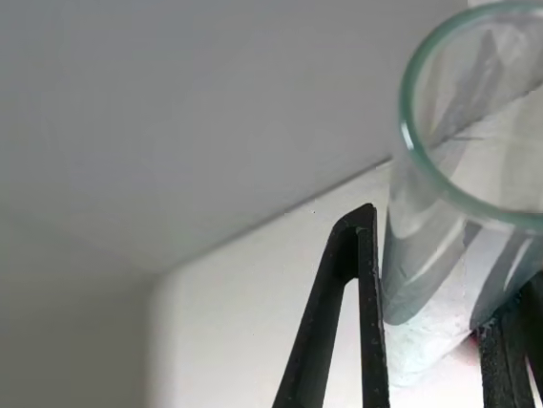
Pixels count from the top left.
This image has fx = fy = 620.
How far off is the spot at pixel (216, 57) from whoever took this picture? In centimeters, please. It's 43.1 cm away.
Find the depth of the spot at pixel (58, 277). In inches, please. Somewhere near 24.5 in.
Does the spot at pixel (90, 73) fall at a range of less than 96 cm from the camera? yep
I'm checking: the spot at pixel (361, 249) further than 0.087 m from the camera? yep
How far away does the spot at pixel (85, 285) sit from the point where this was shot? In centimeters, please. 63.6 cm.
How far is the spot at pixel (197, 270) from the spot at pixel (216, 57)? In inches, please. roughly 9.6 in
